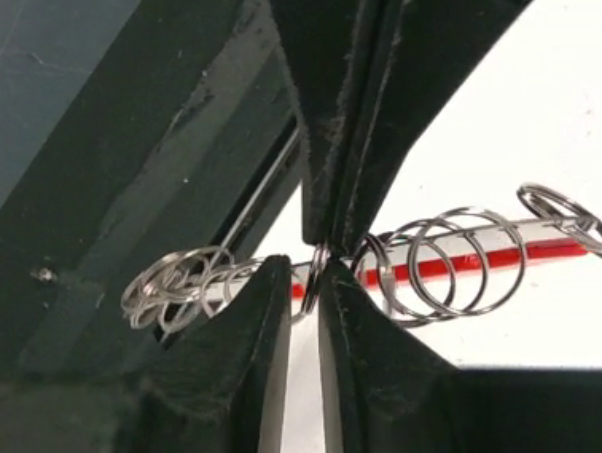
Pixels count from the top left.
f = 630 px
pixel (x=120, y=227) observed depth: 14.6 in
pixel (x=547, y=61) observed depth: 13.0 in
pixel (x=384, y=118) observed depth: 3.9 in
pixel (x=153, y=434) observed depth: 1.5 in
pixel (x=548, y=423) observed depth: 1.3 in
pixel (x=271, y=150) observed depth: 14.2 in
